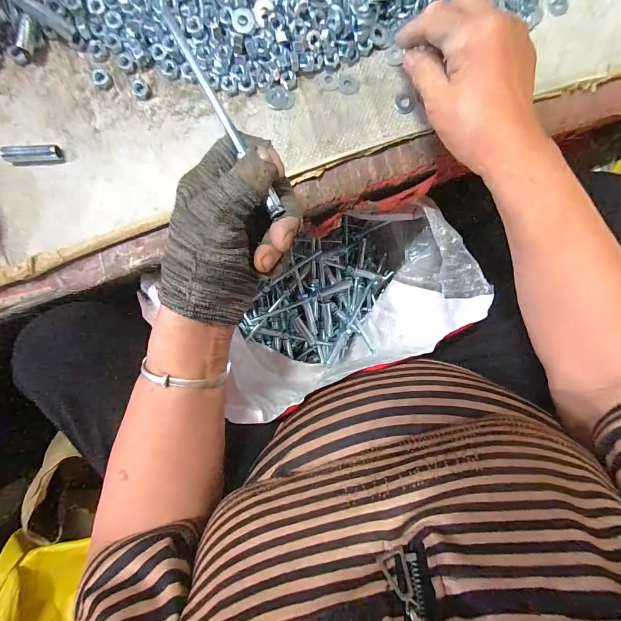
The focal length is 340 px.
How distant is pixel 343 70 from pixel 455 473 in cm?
33.2

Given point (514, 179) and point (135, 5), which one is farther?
point (135, 5)

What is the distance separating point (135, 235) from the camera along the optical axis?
296 mm

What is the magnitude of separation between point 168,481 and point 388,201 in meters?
0.305

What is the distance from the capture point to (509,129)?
0.756 ft

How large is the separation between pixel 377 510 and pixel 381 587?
3.6 centimetres

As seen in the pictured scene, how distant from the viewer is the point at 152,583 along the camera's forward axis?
21.3 centimetres

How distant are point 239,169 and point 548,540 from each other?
262mm

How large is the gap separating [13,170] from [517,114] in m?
0.396

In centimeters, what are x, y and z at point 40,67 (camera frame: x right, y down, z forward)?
(-22.7, -20.4, 28.2)

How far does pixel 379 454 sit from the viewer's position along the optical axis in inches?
9.22

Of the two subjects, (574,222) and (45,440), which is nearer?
(574,222)

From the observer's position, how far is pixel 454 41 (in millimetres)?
224

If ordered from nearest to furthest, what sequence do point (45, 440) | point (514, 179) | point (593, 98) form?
1. point (514, 179)
2. point (593, 98)
3. point (45, 440)

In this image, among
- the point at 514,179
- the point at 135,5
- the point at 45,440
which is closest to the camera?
the point at 514,179

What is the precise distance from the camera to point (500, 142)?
0.765ft

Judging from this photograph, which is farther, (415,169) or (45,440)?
(45,440)

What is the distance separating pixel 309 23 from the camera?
0.280 m

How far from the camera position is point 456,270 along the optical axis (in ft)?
1.201

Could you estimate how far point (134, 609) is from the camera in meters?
0.202

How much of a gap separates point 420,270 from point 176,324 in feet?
1.004

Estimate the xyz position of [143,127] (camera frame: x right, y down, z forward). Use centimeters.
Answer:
(-14.6, -15.9, 29.1)

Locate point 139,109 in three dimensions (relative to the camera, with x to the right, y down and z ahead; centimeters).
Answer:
(-14.8, -17.4, 29.0)
